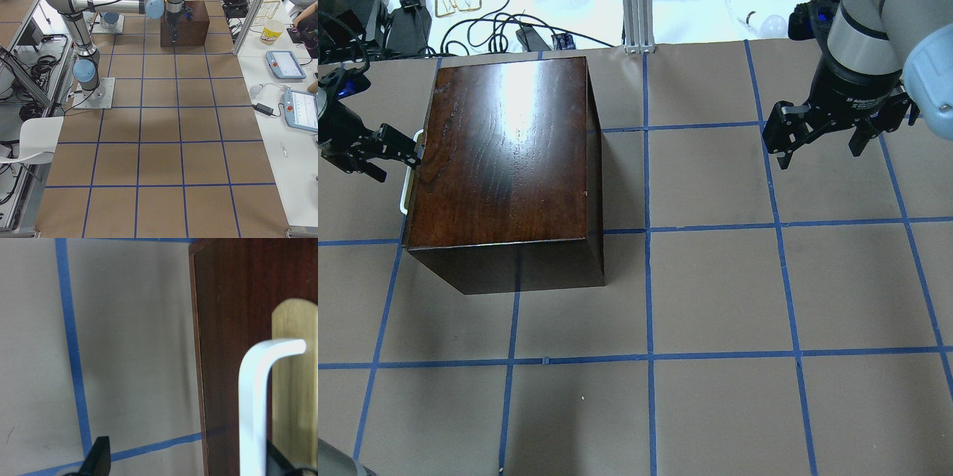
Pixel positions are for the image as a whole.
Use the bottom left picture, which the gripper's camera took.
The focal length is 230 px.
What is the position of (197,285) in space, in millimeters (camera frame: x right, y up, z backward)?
(41, 81, -254)

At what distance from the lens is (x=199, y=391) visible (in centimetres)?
28.3

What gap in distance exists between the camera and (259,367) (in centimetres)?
12.6

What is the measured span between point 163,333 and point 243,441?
157mm

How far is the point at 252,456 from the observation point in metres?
0.13

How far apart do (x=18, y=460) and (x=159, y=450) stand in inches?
5.92

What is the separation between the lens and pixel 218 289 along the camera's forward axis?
21.8cm

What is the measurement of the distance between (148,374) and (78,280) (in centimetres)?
12.4

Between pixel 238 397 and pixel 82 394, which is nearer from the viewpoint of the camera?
pixel 238 397

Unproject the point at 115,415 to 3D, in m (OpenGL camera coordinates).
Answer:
(-0.050, -0.065, -0.259)

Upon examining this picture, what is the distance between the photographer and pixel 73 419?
0.24 m

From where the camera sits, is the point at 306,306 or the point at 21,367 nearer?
the point at 306,306

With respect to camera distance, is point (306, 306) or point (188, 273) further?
point (188, 273)

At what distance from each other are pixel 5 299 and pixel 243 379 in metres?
0.22

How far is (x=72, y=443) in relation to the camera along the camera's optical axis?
24.8cm

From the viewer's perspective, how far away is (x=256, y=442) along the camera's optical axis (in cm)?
13.0

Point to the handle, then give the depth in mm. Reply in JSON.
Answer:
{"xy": [253, 406], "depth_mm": 128}

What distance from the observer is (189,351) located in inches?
10.94
